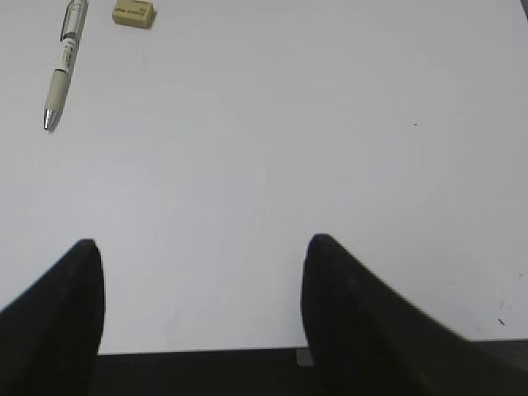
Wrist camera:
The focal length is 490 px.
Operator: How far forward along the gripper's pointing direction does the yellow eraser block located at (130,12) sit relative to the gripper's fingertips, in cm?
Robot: ~33.8 centimetres.
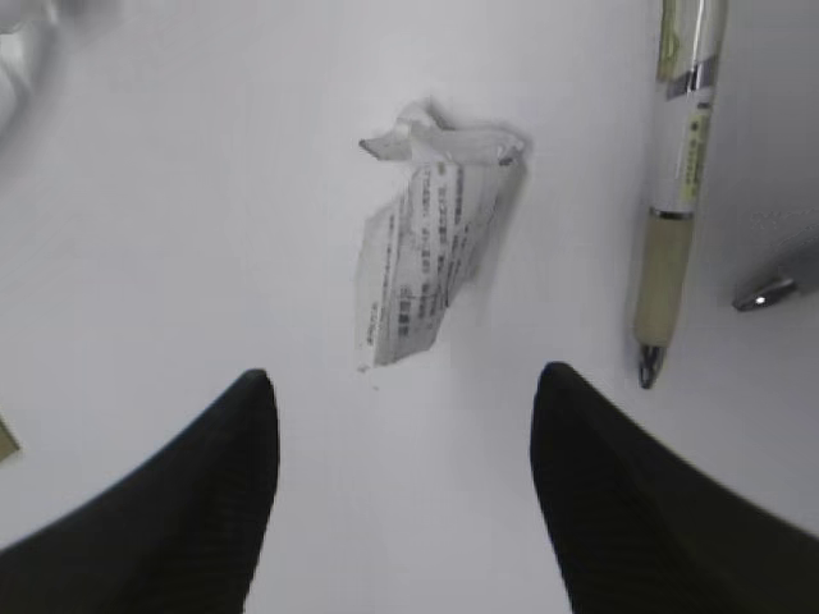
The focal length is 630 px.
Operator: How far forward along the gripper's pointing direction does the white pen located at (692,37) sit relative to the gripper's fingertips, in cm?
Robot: ~6.8 centimetres.
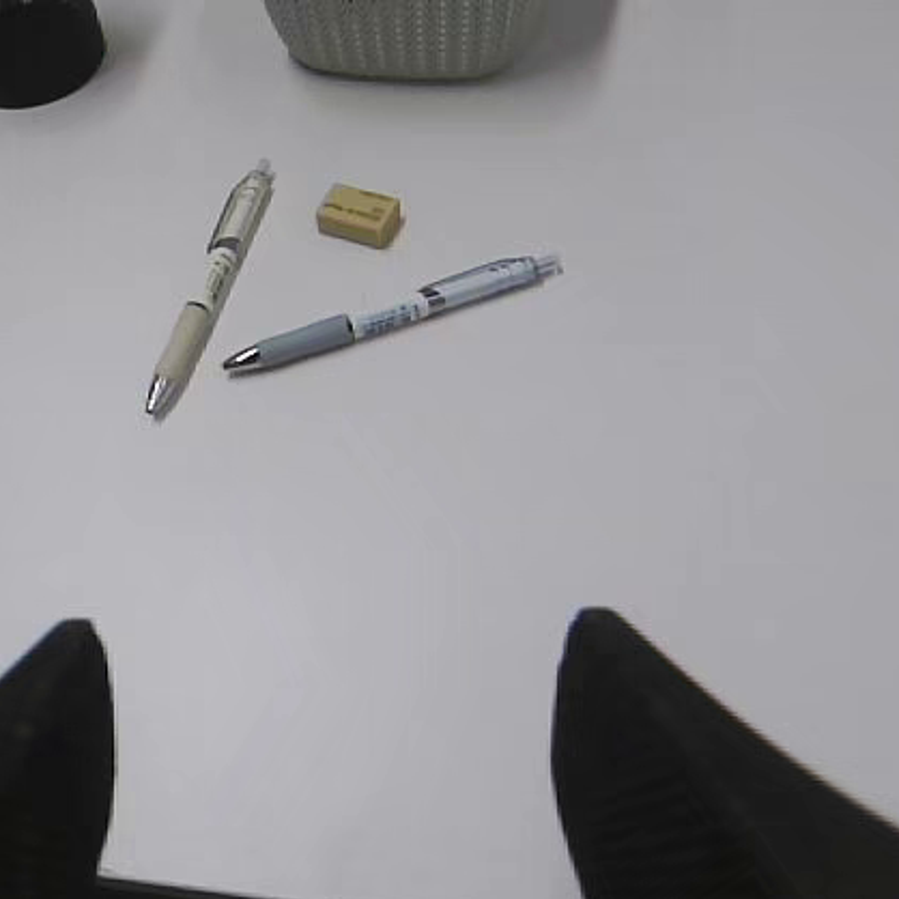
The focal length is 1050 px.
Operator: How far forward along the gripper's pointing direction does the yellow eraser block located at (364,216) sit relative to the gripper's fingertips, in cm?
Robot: ~35.3 centimetres.
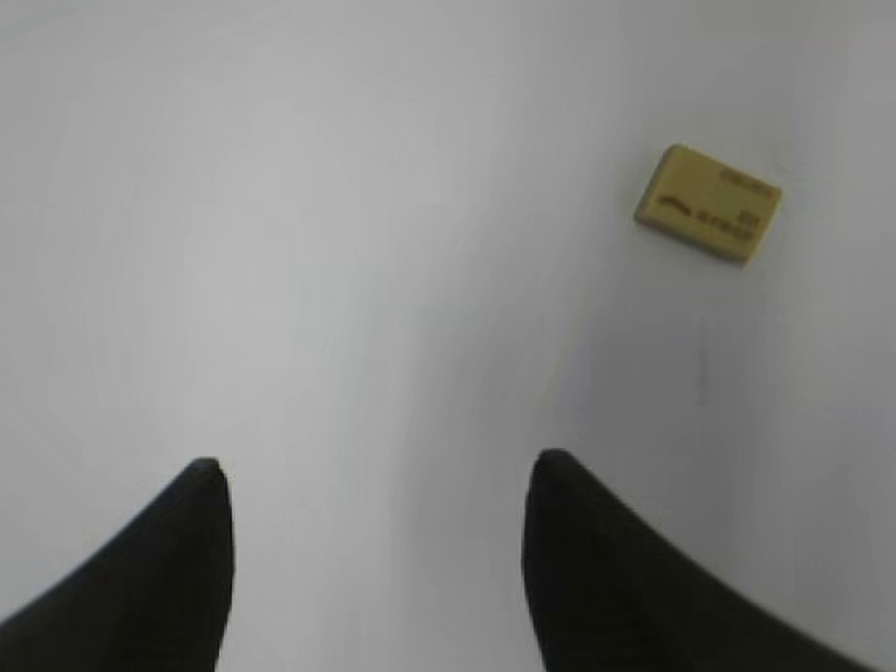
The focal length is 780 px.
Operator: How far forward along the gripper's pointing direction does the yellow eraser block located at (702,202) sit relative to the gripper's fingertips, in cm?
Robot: ~10.2 centimetres.
